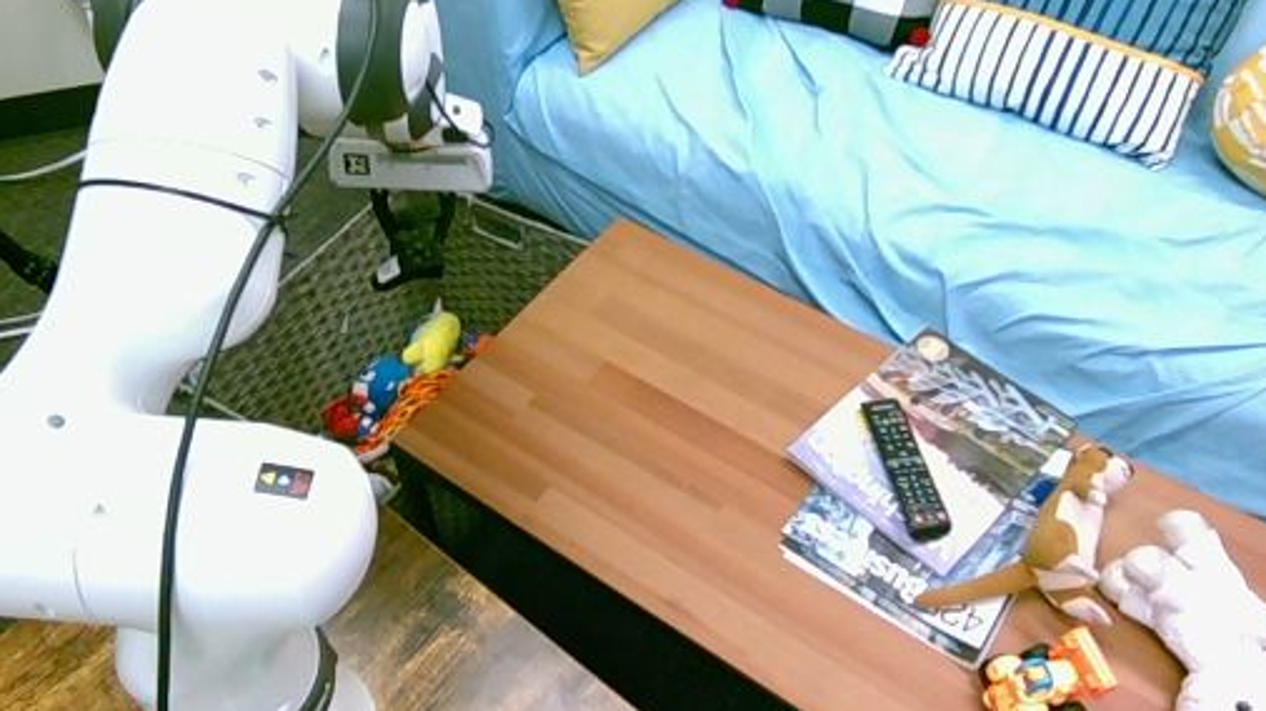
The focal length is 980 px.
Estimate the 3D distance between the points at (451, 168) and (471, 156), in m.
0.034
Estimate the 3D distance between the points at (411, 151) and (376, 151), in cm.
4.7
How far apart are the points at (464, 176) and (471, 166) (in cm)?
1.8
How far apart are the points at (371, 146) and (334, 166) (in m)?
0.058
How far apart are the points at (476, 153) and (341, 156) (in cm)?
16.6
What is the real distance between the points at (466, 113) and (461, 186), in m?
0.094
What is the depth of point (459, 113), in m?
1.174
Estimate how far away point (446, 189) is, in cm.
122.7
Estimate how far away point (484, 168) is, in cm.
120.2
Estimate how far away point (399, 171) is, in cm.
120.9
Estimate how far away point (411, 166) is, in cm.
120.4
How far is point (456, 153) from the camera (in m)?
1.189
